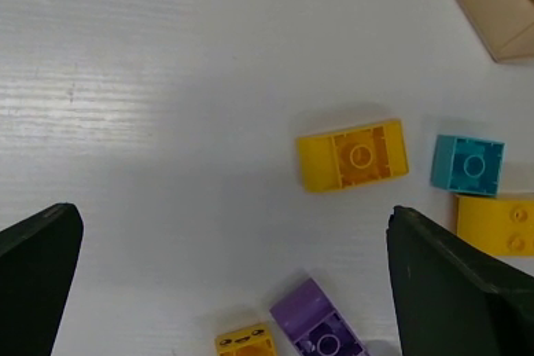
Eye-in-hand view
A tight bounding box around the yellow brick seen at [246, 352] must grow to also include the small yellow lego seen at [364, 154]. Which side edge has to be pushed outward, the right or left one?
right
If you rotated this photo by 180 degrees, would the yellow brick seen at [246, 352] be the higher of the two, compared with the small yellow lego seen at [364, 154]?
yes
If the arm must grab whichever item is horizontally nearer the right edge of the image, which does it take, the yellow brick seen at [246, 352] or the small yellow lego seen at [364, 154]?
the small yellow lego
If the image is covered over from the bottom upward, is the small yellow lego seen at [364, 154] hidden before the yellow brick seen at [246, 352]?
no
